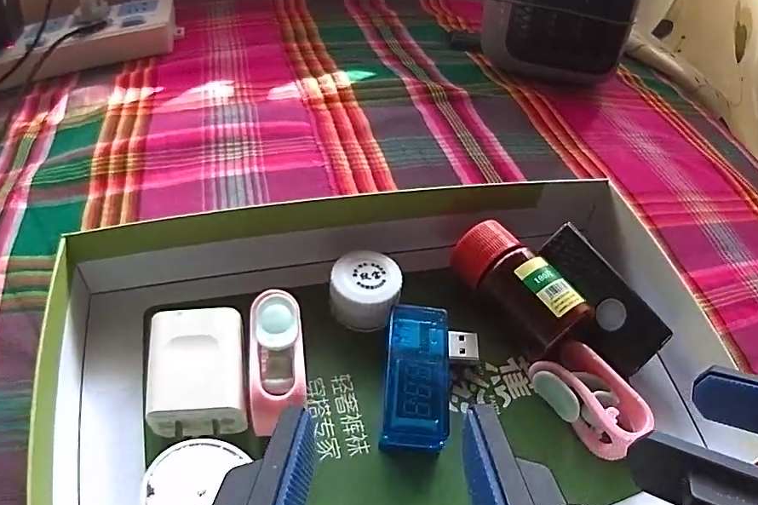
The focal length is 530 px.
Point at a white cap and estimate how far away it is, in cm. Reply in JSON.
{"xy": [368, 280], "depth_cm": 19.6}
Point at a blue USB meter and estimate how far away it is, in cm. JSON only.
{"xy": [416, 369], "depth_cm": 17.8}
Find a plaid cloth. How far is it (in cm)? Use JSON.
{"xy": [301, 111], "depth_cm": 30.5}
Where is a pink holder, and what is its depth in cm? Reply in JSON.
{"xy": [605, 430], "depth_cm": 17.7}
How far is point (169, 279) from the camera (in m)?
0.200
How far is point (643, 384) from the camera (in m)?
0.200
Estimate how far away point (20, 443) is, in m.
0.154
